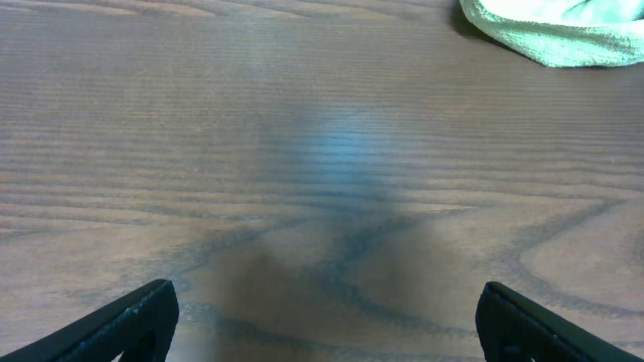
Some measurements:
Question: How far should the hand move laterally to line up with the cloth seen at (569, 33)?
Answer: right by 214 mm

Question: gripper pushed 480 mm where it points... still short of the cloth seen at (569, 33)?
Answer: no

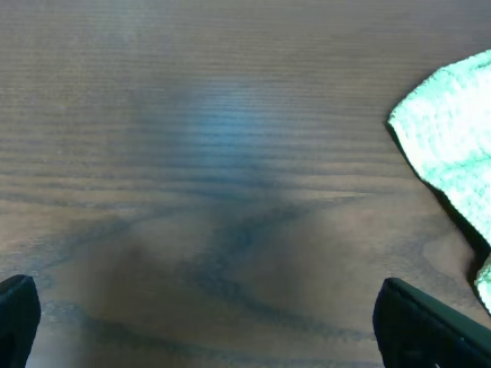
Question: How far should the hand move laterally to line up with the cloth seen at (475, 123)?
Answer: right by 176 mm

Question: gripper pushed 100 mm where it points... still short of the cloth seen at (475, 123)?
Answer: yes

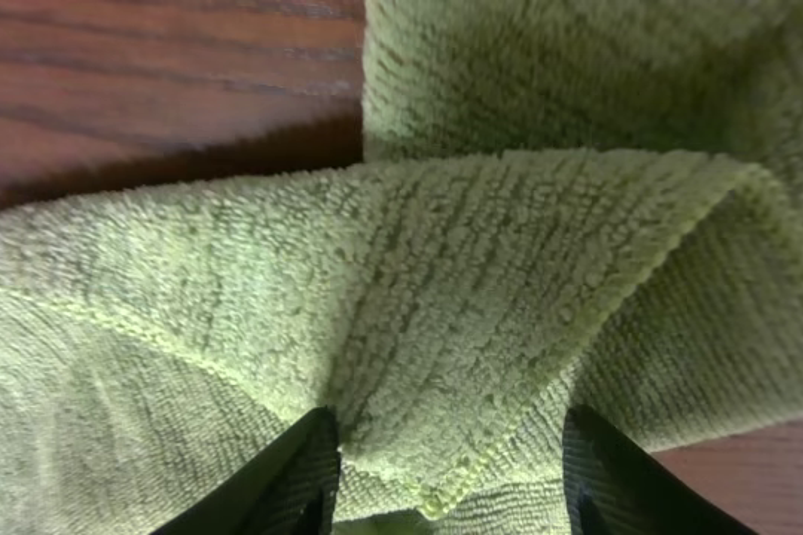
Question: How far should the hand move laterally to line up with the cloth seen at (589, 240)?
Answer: right by 21 mm

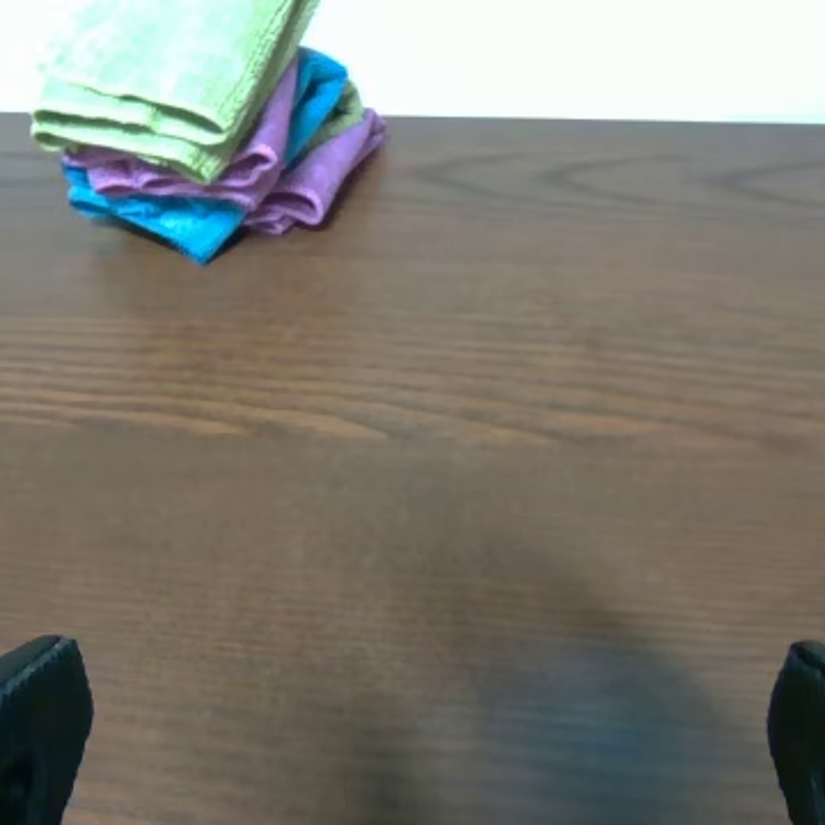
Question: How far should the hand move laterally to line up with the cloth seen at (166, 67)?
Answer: left by 126 mm

